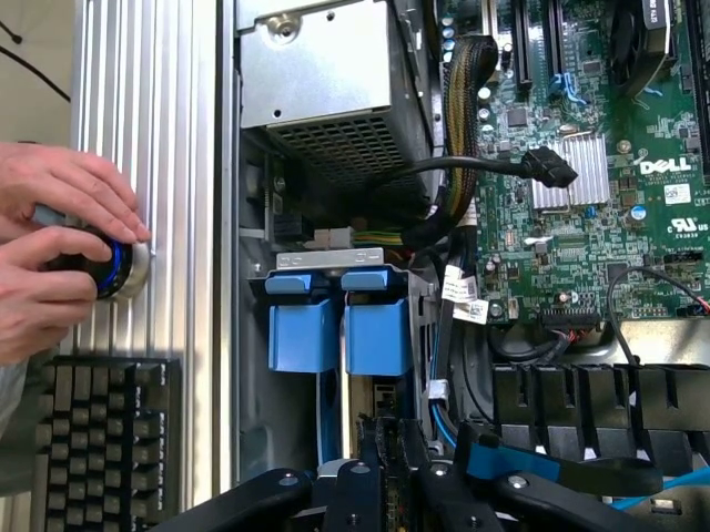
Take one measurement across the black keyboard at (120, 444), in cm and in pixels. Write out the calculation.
Actual size ≈ 12.2 cm
Edge pixels: (37, 444), (179, 444)
Size in the image = 179 - 37 = 142 px
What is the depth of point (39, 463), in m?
0.358
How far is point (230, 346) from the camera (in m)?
0.167
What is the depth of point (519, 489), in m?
0.099
